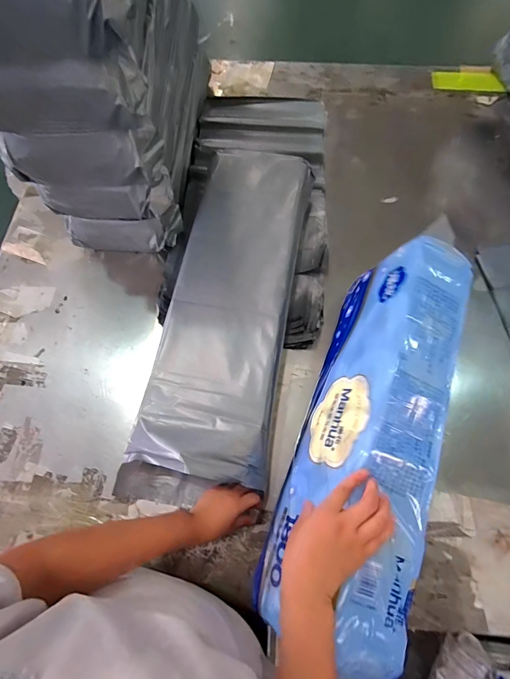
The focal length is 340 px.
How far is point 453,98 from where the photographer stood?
101.4 centimetres

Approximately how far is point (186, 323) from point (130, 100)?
33.6cm

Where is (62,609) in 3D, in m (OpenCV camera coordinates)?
(-0.157, 0.220, 0.277)

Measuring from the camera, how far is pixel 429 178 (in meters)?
1.172

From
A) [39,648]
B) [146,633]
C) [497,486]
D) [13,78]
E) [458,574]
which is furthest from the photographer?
[497,486]

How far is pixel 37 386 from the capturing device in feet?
2.296

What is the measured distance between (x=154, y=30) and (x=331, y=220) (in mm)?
571

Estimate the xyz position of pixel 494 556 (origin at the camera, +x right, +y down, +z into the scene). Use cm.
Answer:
(41.2, 37.3, 58.5)

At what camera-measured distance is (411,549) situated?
0.415 m

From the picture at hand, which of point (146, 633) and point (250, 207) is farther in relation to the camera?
point (250, 207)

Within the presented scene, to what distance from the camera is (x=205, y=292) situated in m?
0.630

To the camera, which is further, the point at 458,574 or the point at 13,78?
the point at 458,574

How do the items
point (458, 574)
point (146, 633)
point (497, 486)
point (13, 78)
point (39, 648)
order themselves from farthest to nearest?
point (497, 486), point (458, 574), point (13, 78), point (146, 633), point (39, 648)

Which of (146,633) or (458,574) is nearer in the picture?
(146,633)

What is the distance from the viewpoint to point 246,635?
47.9 centimetres

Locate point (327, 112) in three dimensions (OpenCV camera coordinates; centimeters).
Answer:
(20.5, -64.0, 95.8)

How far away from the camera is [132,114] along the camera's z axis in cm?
47.5

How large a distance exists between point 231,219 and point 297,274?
0.648 ft

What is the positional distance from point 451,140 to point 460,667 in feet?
4.260

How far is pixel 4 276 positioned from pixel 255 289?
1.978 feet

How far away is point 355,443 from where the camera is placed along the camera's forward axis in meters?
0.462

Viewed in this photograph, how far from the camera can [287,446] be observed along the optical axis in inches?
25.97

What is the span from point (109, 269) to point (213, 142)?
1.466ft
